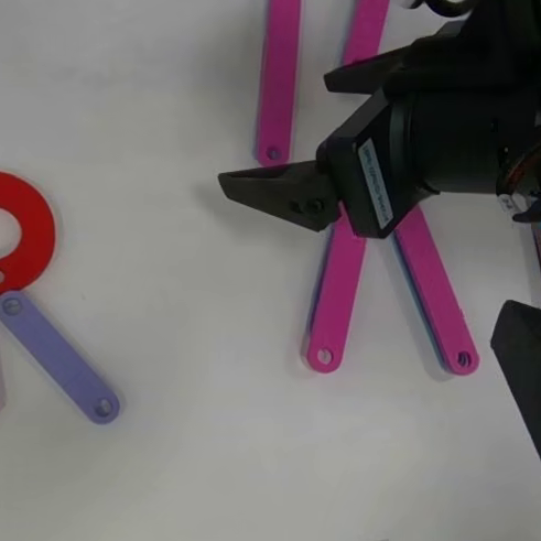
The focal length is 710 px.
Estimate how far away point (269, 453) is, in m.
0.388
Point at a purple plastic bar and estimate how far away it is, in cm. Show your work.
Position in the image: (73, 374)
Endpoints: (2, 296), (113, 419)
Apparent size = sqrt((113 - 2)^2 + (419 - 296)^2) = 166 px
Physical size ≈ 8.8 cm
Distance = focal length * physical size / apparent size = 710 * 8.8 / 166 = 37.6 cm
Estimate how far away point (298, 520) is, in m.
0.383
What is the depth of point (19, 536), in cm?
35.6
